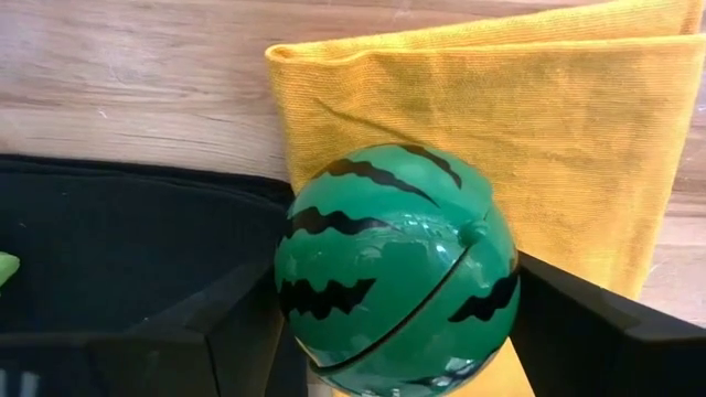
Using depth, how far is point (597, 89) from point (307, 312) (meters)? Tell me briefly.
Answer:
0.096m or so.
yellow cloth visible?
Answer:
Yes
depth of the green striped watermelon toy at (394, 265)
Measure in meters. Tell me briefly.
Answer:
Around 0.065m.
how far away is point (564, 150) from point (52, 71)
Measure in meters. Tell me briefly.
Answer:
Straight line: 0.156m.
